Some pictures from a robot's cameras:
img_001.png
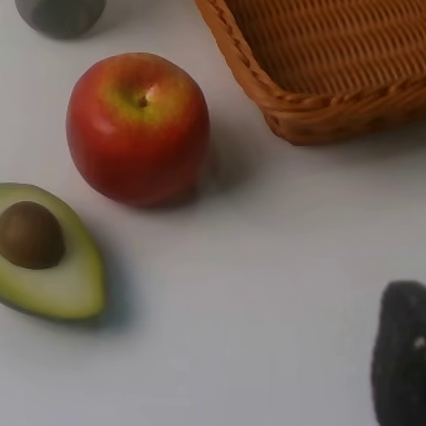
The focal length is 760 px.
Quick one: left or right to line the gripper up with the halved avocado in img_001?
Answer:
left
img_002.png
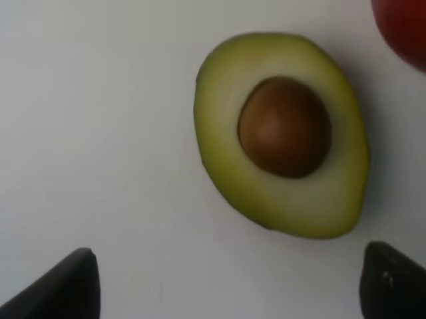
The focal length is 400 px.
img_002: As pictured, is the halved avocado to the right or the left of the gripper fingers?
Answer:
right
